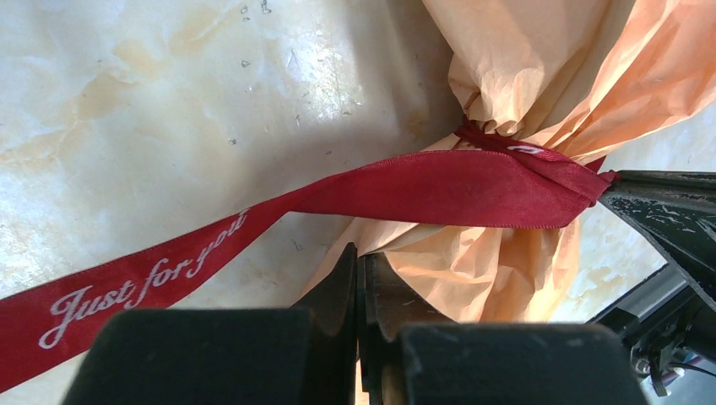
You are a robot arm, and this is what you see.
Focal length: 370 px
<question>Quick sanity check: the point at (405, 124) more than 4 in out from the camera? Reply YES or NO.</question>
<answer>YES.</answer>
<question>Next: depth of the point at (402, 132) minus depth of the point at (215, 248). Reply in plain English.</question>
<answer>The point at (402, 132) is farther by 1.0 in.</answer>
<question>The point at (305, 124) — depth? Reply in plain English.</question>
<answer>Roughly 5.3 in from the viewpoint.</answer>
<question>Can you tell if the point at (125, 283) is more than 10 in away from the camera? Reply YES or NO.</question>
<answer>NO.</answer>
<question>Is the point at (585, 51) less than 2.9 in away from where the picture was taken? Reply YES or NO.</question>
<answer>NO.</answer>
<question>Along the viewing direction, how far away is the point at (512, 186)? Reply in plain English.</question>
<answer>About 4.7 in.</answer>
